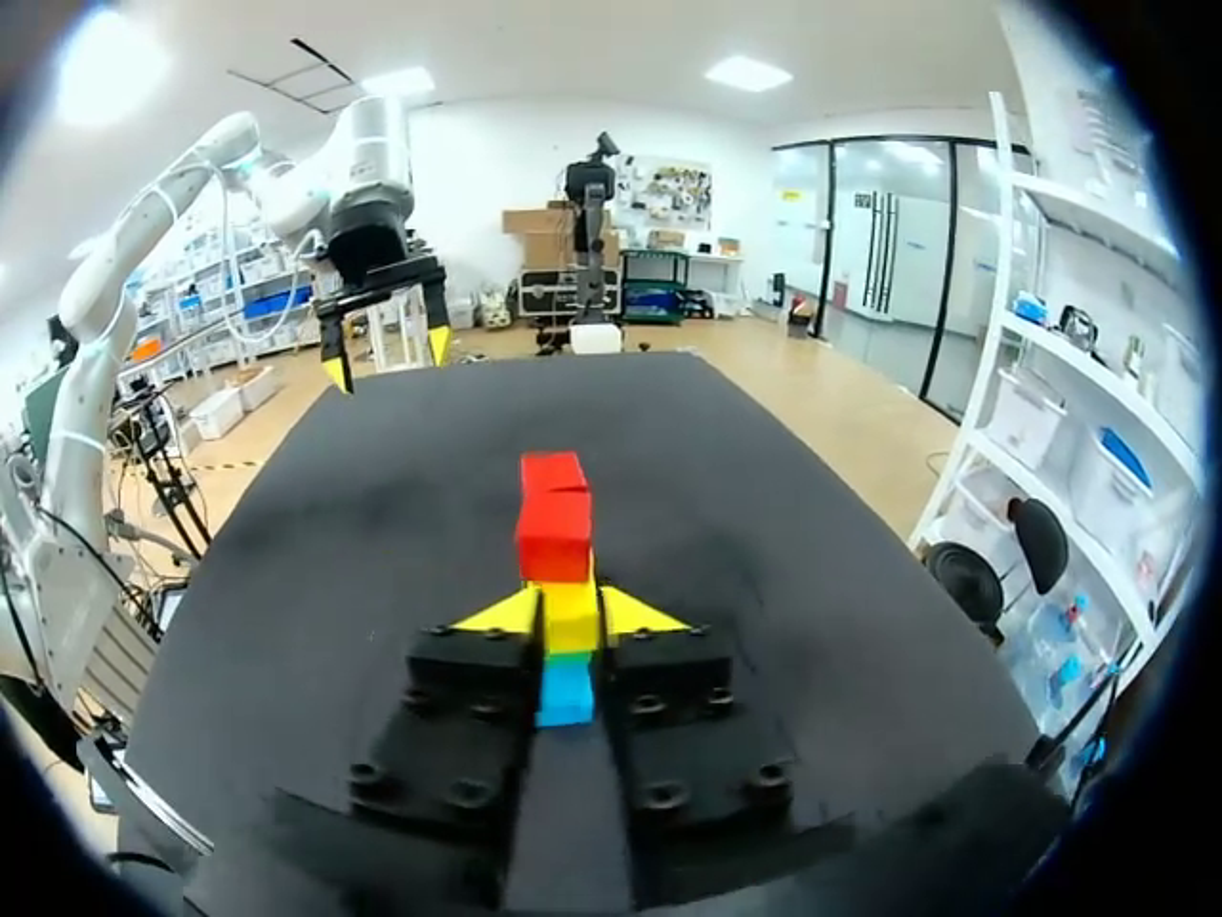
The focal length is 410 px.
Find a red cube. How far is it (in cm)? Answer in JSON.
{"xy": [554, 535], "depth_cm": 15.7}
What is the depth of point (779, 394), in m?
2.472
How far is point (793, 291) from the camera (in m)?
4.096
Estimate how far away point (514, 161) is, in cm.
335.5
